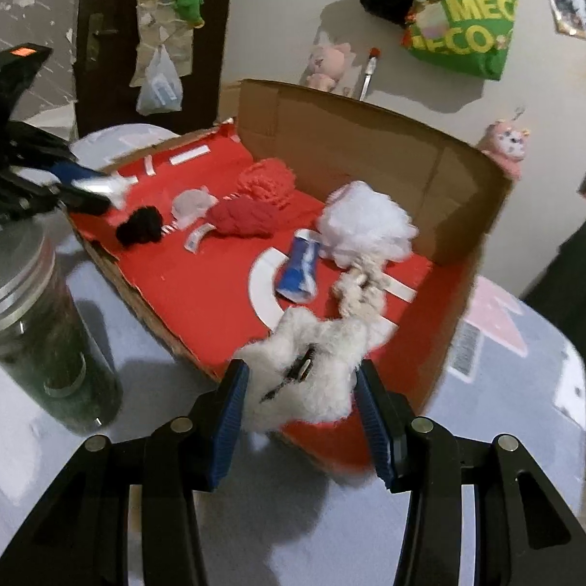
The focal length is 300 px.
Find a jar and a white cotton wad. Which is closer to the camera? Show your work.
Jar: pixel (58, 366), depth: about 10.4 cm
White cotton wad: pixel (359, 222), depth: about 25.4 cm
Compare the depths: 10.4 < 25.4
Answer: jar
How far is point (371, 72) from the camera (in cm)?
88.1
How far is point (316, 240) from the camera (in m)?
0.312
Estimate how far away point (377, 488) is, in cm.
15.3
